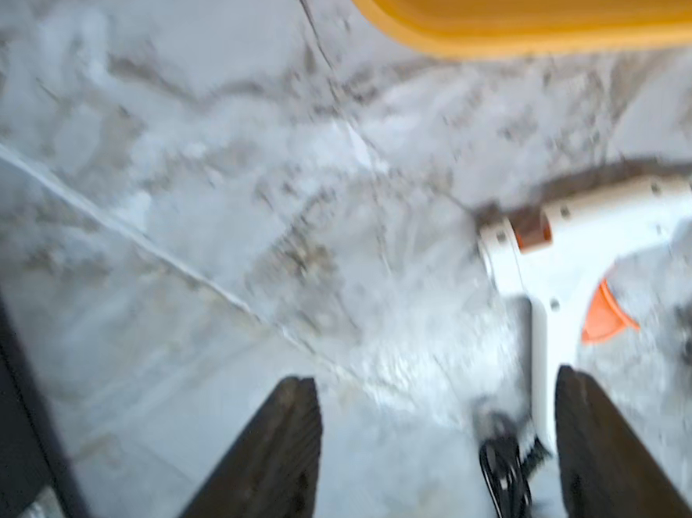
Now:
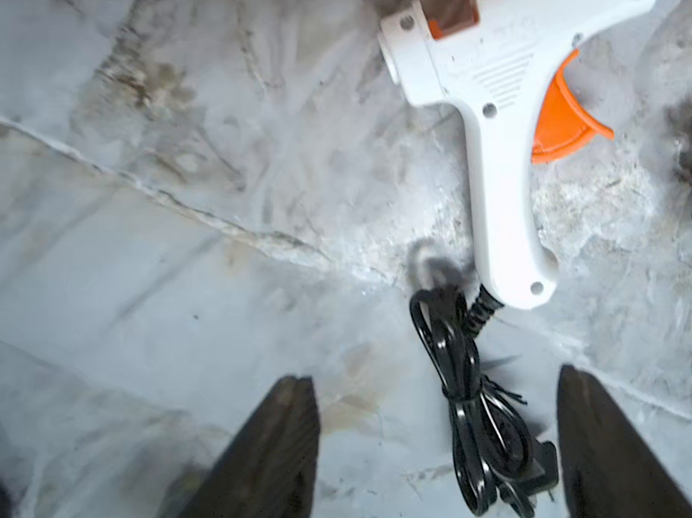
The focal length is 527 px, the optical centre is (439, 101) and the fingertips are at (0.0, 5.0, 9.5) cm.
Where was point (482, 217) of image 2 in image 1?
[542, 383]
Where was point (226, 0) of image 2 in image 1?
[372, 205]
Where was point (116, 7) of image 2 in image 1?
[296, 204]
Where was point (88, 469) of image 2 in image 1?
out of view
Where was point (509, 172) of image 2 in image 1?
[565, 350]
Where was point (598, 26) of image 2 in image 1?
[632, 250]
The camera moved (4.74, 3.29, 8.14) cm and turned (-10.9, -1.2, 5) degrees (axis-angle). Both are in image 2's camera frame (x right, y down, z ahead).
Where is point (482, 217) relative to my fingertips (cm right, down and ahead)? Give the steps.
Match in image 1: (542, 383)
Lens distortion: small
Corrected for the turn = (542, 383) rotated by (10.9, 1.2, -5) degrees = (564, 256)
Disparity in x = 564 - 482 = 82 px
Pixels from centre = 564 - 439 = 125 px
Depth = (focal length * move right - pixels from centre * move ahead) / disparity = (527 * 4.74 - 125 * 8.14) / 82 = (2497.98 - 1017.5) / 82 = 1480.48 / 82 = 18.1 cm
Right of the camera ~ 1.5 cm
Down from the camera ~ 3.7 cm
Offset = (right, down, depth) - fingertips = (1.5, 3.7, 18.1) - (0.0, 5.0, 9.5) = (1.5, -1.3, 8.6) cm
Would the fingertips close on that exact spot? no
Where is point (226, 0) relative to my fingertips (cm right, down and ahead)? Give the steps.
Match in image 1: (372, 205)
Lens distortion: small
Corrected for the turn = (372, 205) rotated by (10.9, 1.2, -5) degrees = (389, 108)
Disparity in x = 389 - 226 = 163 px
Pixels from centre = 389 - 439 = -50 px
Depth = (focal length * move right - pixels from centre * move ahead) / disparity = (527 * 4.74 - (-50) * 8.14) / 163 = (2497.98 - (-407)) / 163 = 2904.98 / 163 = 17.8 cm
Right of the camera ~ -7.2 cm
Down from the camera ~ -3.2 cm
Offset = (right, down, depth) - fingertips = (-7.2, -3.2, 17.8) - (0.0, 5.0, 9.5) = (-7.2, -8.2, 8.3) cm
Would the fingertips close on that exact spot? no
